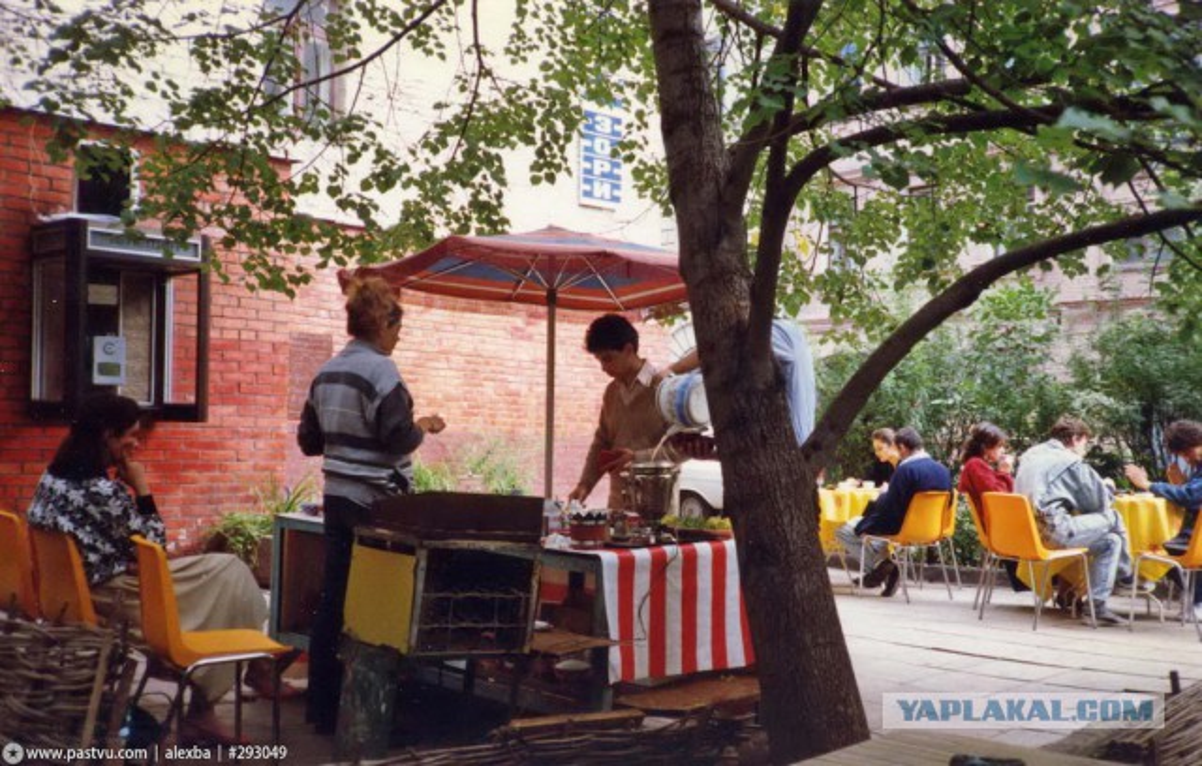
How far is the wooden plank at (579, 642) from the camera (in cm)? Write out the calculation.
Opposite edges: (532, 634), (619, 644)
True size ≈ 34.4 cm
Size in pixels = sqrt((619 - 532)^2 + (644 - 634)^2) = 88 px
Focal length ≈ 1250 px
Distance from the camera = focal length * true size / size in pixels = 1250 * 34.4 / 88 = 488.6 cm
